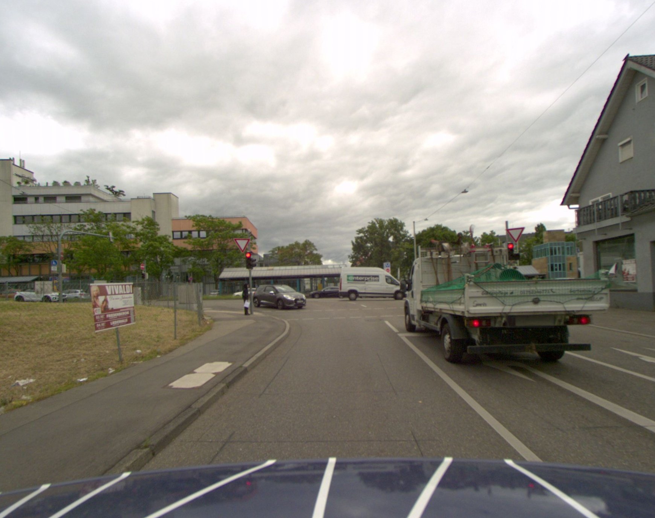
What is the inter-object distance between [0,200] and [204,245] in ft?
141

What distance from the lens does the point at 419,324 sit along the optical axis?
28.3 feet

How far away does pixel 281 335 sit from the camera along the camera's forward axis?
1059 cm

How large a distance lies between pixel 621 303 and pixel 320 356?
12717mm

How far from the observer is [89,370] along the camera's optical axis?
6.37 metres

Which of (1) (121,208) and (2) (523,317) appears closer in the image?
(2) (523,317)

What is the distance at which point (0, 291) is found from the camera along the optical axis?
74.8 ft

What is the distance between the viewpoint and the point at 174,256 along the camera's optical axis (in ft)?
185

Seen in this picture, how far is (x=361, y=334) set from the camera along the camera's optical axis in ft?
36.4

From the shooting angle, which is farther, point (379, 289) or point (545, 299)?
point (379, 289)

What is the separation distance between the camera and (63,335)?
28.6ft

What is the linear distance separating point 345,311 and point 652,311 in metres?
13.2

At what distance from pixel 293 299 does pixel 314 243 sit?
41691 millimetres

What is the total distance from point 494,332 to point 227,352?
229 inches

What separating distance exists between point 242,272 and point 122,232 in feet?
64.2

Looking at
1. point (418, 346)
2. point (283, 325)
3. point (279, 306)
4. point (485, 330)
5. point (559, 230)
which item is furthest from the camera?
point (559, 230)

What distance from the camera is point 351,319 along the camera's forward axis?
15602mm

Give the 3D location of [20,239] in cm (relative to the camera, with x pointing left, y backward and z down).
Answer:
(4976, -5695, -292)

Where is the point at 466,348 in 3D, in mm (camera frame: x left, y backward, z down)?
(-2435, -5870, 1570)

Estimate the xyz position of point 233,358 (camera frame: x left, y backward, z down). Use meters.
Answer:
(2.04, -7.28, 2.18)

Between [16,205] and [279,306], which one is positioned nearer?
[279,306]

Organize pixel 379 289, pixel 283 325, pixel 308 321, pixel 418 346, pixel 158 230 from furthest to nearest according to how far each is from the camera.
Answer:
1. pixel 158 230
2. pixel 379 289
3. pixel 308 321
4. pixel 283 325
5. pixel 418 346

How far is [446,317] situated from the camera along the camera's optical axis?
611 cm
